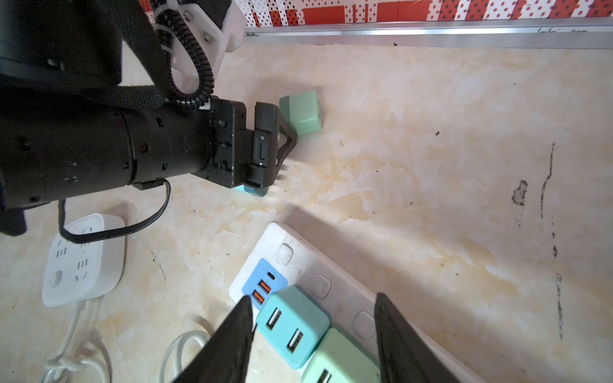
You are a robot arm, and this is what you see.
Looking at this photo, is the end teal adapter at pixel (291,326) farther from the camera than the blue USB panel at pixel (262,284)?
no
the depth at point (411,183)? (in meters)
I'd say 0.212m.
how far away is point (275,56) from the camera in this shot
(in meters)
Around 0.317m.
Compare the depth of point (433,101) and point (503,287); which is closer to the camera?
Looks like point (503,287).
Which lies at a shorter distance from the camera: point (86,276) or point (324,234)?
Should be point (324,234).
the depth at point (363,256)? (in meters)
It's 0.205m away.
